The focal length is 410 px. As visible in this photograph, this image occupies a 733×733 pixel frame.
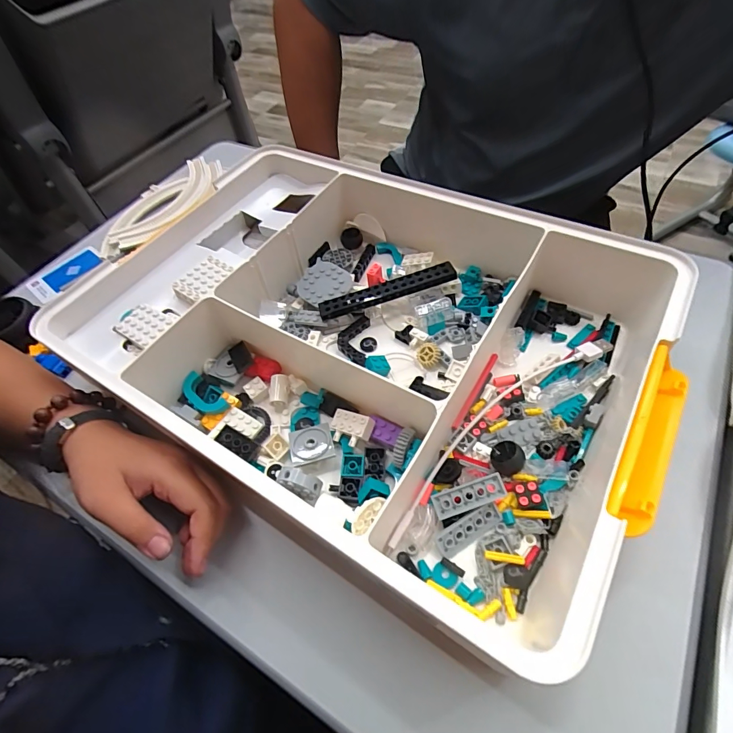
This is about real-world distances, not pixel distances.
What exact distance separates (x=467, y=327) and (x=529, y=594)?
208 millimetres

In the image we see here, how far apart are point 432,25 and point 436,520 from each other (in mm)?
612

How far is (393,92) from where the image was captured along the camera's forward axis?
2.22 metres

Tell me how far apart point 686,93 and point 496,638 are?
0.65 meters

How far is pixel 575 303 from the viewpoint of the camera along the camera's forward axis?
0.36m

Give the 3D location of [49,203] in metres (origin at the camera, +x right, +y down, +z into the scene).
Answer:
(-0.770, -0.396, 0.995)

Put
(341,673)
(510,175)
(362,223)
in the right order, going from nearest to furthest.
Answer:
(341,673), (362,223), (510,175)

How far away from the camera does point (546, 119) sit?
0.55 metres

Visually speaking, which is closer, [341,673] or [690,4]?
[341,673]

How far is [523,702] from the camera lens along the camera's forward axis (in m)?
0.23

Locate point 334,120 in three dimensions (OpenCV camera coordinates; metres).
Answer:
(-0.062, -0.488, 0.811)

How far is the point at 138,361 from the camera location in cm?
30.2

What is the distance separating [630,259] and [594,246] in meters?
0.03

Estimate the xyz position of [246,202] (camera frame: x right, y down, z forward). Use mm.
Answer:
(-129, -177, 443)

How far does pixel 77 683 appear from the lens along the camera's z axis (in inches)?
7.21

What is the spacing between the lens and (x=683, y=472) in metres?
0.29

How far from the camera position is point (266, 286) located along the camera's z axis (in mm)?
379

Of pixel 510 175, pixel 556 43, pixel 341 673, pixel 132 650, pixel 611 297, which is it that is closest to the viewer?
pixel 132 650

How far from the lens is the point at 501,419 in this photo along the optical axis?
310 millimetres

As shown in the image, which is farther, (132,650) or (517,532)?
(517,532)

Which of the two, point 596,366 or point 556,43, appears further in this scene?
point 556,43

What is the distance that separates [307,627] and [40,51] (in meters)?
1.03

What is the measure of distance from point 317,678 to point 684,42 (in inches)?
28.54
